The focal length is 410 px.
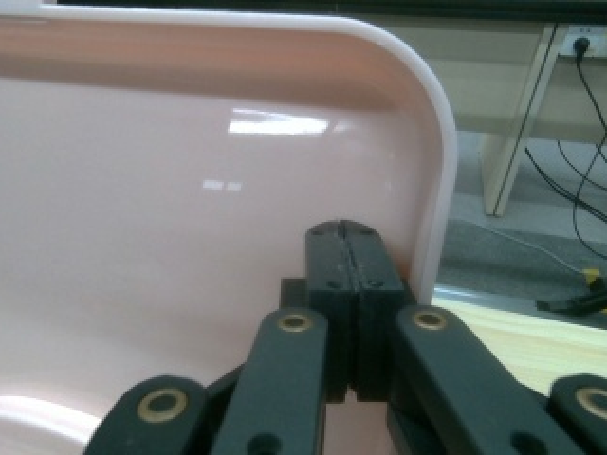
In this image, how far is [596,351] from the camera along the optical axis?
33.1 centimetres

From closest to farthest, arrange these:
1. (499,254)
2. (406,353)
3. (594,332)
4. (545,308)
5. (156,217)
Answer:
(406,353) → (156,217) → (594,332) → (545,308) → (499,254)

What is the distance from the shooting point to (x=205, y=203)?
0.154 meters

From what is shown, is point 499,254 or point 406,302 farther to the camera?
point 499,254

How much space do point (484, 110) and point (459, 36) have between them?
24.1cm

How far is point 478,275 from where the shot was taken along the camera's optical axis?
1.265 metres

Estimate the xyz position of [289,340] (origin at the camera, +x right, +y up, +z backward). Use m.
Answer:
(-0.002, -0.018, -0.065)

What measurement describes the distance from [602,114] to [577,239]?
42.4 centimetres

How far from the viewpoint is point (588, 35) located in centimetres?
108.4

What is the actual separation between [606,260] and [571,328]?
1187 mm

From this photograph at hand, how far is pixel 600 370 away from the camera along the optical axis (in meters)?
0.318

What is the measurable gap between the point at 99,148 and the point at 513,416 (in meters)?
0.163

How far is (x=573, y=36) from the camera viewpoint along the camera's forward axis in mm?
1103

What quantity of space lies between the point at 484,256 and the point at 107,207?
134.3 cm

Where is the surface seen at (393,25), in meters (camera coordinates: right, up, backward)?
(0.269, 0.605, -1.229)

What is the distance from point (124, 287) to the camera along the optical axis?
0.172 metres

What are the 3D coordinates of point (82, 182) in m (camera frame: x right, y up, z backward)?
(-0.090, 0.018, -0.167)

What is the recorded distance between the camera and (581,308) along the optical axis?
1088mm

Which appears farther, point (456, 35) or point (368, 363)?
point (456, 35)

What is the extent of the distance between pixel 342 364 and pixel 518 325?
1.092ft

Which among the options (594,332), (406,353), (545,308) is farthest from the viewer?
(545,308)

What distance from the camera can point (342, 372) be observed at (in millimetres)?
78

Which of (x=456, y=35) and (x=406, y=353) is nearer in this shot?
(x=406, y=353)
